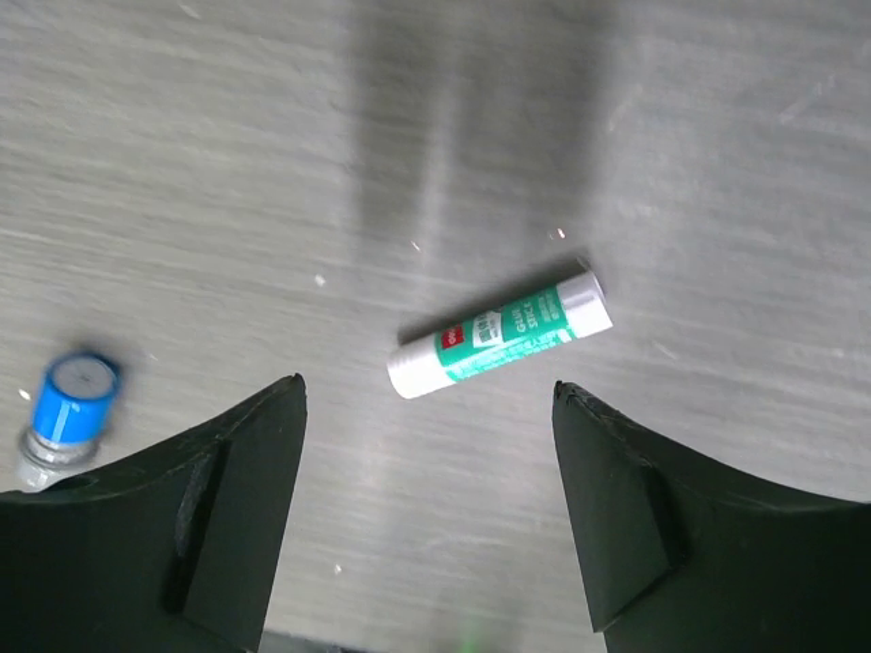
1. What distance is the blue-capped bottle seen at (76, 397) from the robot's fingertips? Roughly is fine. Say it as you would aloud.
One hundred sixty millimetres.
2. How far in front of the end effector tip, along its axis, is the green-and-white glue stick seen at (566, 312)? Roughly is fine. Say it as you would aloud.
Thirty-five millimetres.
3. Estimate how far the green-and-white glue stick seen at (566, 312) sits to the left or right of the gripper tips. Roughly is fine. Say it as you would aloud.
Right by forty-five millimetres.
